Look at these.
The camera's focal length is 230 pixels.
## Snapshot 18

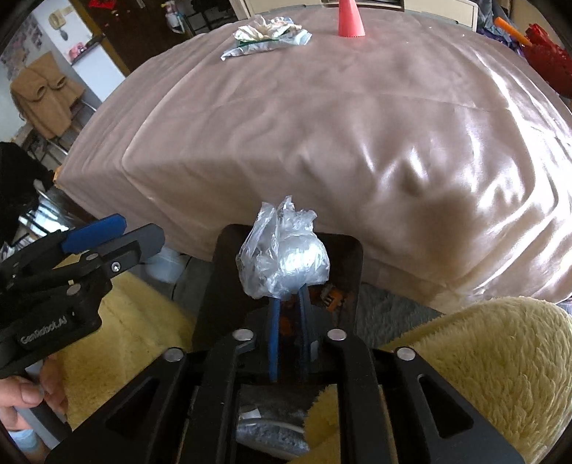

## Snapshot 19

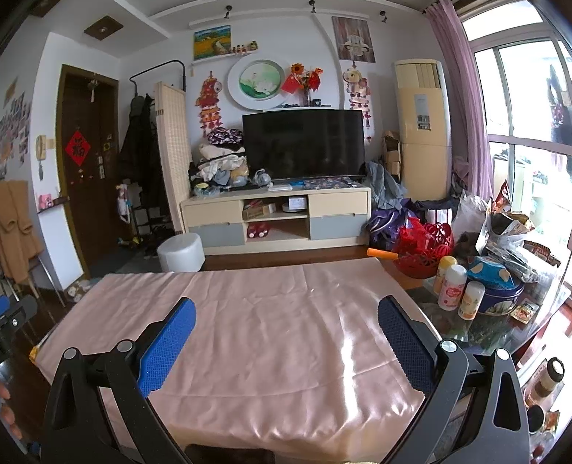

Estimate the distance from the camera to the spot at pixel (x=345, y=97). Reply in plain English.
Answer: 73.0 inches from the camera.
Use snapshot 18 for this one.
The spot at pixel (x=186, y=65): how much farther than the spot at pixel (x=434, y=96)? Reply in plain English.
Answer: Approximately 6.2 inches.
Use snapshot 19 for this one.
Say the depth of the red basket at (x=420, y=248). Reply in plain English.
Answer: Depth: 21.6 inches.
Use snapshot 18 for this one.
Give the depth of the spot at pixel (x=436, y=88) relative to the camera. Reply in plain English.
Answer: Approximately 5.2 inches.
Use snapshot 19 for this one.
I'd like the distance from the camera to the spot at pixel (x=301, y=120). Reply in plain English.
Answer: About 72.2 inches from the camera.
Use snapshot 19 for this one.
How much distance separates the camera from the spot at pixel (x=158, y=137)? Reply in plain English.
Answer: It's 55.2 inches away.
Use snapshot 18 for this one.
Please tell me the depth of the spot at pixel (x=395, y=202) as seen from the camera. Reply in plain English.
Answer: The spot at pixel (x=395, y=202) sits about 5.1 inches away.
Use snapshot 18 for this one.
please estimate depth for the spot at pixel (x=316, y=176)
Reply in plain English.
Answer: About 5.3 inches.
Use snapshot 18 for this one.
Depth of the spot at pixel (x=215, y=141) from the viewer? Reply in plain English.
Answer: Looks like 6.2 inches.
